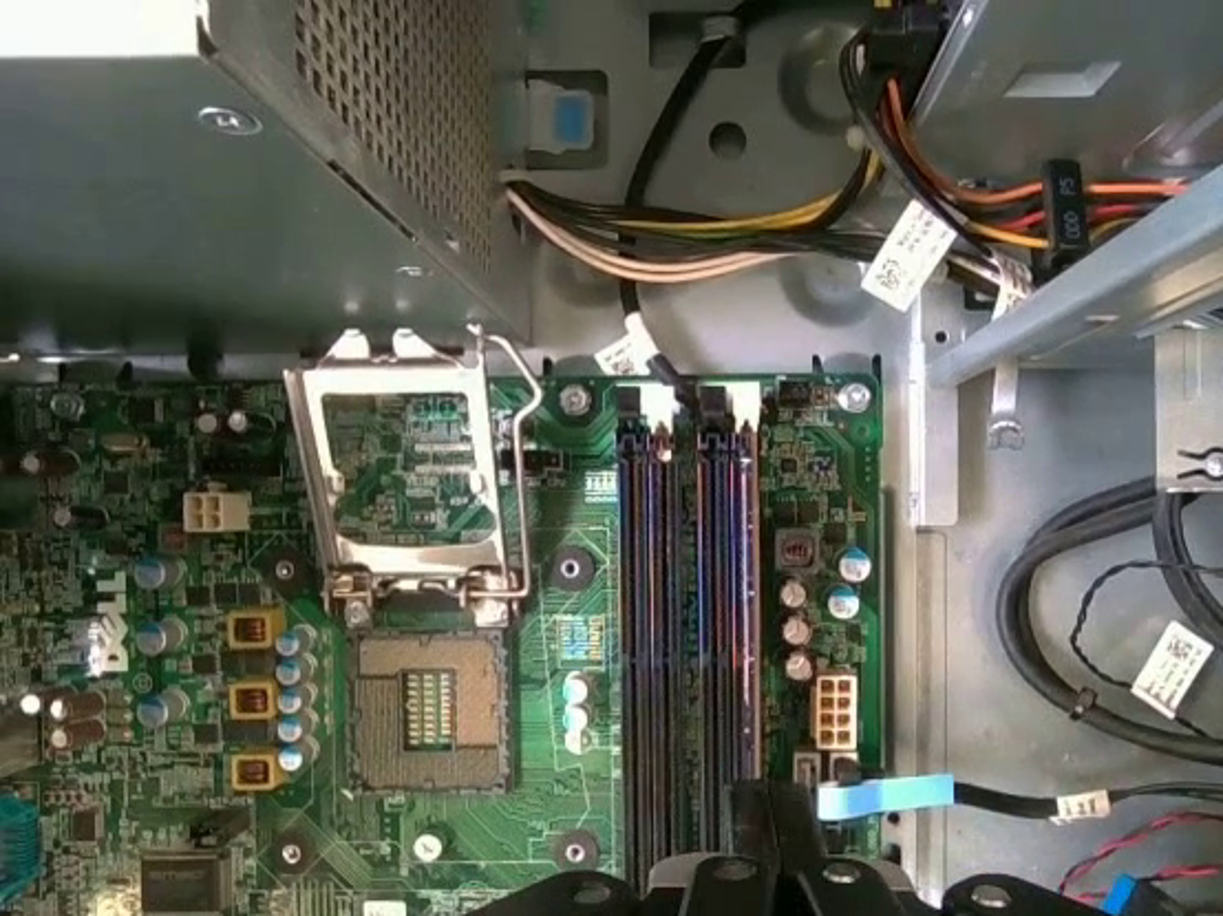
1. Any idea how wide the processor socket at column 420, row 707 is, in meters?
Somewhere near 0.041 m.
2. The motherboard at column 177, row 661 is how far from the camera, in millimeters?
That's 229 mm.
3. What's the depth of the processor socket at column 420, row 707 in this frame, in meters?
About 0.228 m from the camera.
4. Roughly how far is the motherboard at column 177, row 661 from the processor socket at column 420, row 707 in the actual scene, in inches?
Best guess: 2.6 in.
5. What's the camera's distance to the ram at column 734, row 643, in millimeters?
Roughly 222 mm from the viewpoint.
